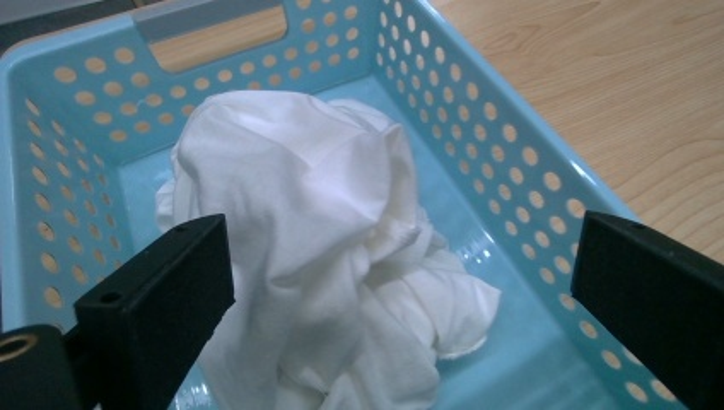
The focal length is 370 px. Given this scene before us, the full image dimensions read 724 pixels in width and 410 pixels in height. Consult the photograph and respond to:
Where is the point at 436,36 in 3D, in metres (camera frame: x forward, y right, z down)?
(0.196, 0.039, -0.089)

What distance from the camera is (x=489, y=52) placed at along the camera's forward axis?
0.990ft

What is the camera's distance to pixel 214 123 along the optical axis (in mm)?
146

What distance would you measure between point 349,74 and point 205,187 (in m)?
0.18

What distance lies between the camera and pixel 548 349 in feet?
0.63

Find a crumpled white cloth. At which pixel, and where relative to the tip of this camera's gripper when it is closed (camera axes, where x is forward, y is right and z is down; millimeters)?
(323, 248), offset (-4, -21, 5)

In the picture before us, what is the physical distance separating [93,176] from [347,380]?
0.600 feet

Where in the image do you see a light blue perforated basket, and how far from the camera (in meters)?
(478, 135), 0.196 meters

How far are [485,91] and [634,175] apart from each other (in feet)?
0.47

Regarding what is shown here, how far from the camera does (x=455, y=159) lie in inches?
8.86

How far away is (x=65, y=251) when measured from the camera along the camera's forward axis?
15.5 centimetres

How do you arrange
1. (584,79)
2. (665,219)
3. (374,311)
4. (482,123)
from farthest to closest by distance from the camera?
(584,79) > (665,219) > (482,123) > (374,311)

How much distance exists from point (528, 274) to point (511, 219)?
3.2cm

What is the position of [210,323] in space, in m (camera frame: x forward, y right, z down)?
(0.080, -0.033, 0.026)

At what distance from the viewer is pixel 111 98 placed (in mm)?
212

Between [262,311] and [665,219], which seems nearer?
[262,311]

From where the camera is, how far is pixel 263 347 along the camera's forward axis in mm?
116

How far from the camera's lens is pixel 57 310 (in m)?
0.14

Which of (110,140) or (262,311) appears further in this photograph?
(110,140)
